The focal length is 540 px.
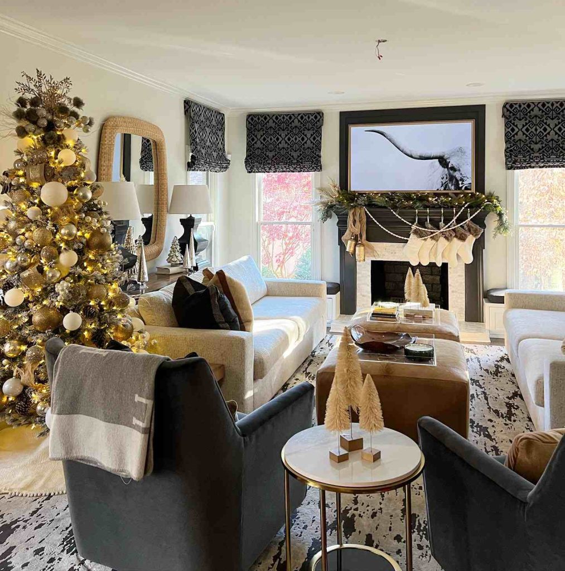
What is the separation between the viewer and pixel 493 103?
19.2 feet

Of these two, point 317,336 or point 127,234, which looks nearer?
point 127,234

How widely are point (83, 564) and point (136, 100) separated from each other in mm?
3831

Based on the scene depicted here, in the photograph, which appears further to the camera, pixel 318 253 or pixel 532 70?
pixel 318 253

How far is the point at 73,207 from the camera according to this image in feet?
10.2

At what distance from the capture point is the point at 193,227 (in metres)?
5.30

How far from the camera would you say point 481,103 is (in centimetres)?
587

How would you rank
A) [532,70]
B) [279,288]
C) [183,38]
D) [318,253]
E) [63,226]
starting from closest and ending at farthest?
[63,226] → [183,38] → [532,70] → [279,288] → [318,253]

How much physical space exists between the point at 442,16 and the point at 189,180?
131 inches

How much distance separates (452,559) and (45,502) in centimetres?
186

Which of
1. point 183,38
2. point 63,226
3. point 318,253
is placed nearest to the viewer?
point 63,226

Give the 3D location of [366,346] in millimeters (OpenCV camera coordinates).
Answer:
(530, 384, 3416)

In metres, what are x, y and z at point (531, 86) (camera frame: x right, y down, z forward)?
(2.43, -1.95, 5.31)

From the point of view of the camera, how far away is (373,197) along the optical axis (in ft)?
20.0

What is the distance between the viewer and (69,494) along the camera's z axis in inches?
75.6

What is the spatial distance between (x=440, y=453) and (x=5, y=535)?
1.84m

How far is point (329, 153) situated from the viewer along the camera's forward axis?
6402 millimetres

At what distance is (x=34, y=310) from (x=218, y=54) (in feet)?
7.59

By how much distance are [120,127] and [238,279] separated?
1610mm

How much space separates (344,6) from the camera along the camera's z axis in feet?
10.1

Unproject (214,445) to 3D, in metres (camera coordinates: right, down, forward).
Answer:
(-0.21, 0.49, 1.67)

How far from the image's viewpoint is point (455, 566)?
69.3 inches

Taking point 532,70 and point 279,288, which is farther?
point 279,288
